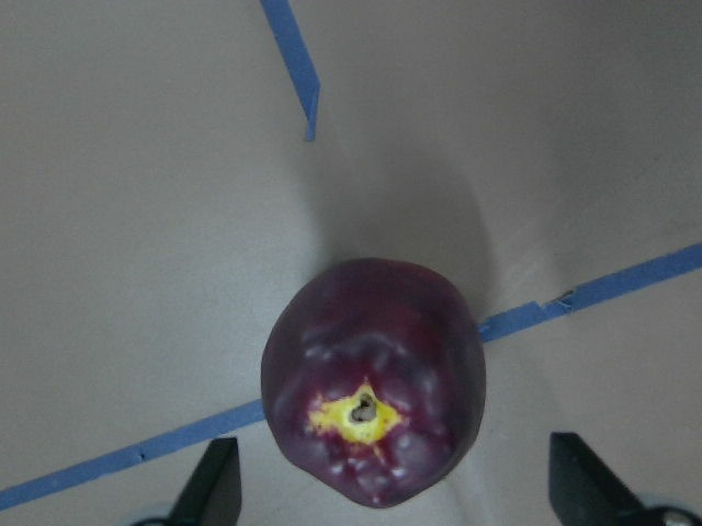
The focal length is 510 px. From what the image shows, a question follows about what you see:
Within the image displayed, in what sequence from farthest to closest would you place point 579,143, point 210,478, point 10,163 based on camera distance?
point 10,163 > point 579,143 > point 210,478

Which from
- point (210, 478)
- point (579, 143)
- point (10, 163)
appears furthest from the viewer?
point (10, 163)

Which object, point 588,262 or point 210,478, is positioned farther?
point 588,262

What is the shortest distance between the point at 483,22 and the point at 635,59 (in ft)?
0.188

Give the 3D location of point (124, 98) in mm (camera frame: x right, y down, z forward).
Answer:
(-93, -67, 206)

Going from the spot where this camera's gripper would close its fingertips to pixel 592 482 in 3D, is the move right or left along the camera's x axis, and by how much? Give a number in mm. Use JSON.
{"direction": "right", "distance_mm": 44}

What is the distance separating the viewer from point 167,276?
21.9 centimetres

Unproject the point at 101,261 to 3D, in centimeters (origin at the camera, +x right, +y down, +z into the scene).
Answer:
(-10.9, -0.1, 22.1)

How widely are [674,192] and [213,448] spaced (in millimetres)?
186

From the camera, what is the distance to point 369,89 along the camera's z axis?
197 mm

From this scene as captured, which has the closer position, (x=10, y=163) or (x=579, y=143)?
(x=579, y=143)

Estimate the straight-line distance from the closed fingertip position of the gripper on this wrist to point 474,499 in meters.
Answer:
0.092

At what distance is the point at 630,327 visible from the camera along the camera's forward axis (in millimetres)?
205

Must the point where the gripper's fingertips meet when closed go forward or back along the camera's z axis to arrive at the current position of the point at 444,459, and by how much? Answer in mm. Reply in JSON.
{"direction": "back", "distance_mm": 19}

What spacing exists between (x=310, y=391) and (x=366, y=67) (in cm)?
12.4

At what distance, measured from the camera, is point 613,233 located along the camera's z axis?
0.199m

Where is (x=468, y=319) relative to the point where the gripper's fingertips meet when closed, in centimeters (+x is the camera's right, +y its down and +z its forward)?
(2.8, -3.8, 1.4)

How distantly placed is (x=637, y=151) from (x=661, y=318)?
6.7cm

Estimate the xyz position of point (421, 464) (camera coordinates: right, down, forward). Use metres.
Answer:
(0.019, 0.055, 0.140)

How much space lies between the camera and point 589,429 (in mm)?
215

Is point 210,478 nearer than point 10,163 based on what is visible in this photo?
Yes

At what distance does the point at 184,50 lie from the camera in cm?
20.0

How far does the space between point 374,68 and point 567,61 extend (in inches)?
2.81

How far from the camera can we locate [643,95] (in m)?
0.188

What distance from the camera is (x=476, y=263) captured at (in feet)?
0.675

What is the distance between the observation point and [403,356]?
14.1cm

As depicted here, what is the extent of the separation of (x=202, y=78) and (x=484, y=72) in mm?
109
